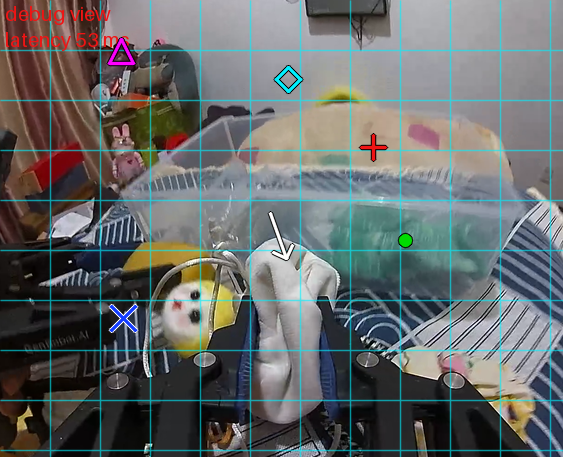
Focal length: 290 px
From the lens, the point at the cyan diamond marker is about 143.7 centimeters away.
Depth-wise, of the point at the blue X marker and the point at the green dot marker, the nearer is the point at the green dot marker.
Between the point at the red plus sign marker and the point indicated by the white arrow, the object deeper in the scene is the point at the red plus sign marker.
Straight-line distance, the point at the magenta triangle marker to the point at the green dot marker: 209.9 centimeters.
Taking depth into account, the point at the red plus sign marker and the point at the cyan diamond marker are 138.2 centimeters apart.
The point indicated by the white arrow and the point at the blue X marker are 16.2 centimeters apart.
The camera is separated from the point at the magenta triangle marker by 142.9 centimeters.
